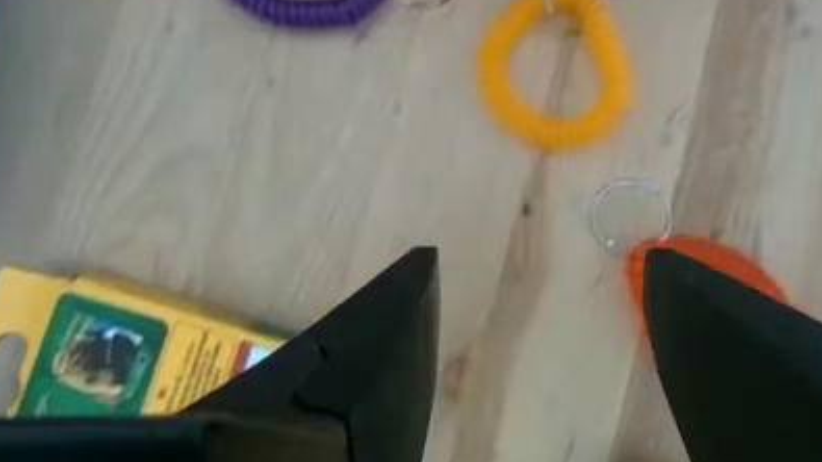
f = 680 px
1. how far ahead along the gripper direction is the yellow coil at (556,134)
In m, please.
The yellow coil at (556,134) is 0.107 metres ahead.
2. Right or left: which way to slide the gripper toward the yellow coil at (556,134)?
That's right.
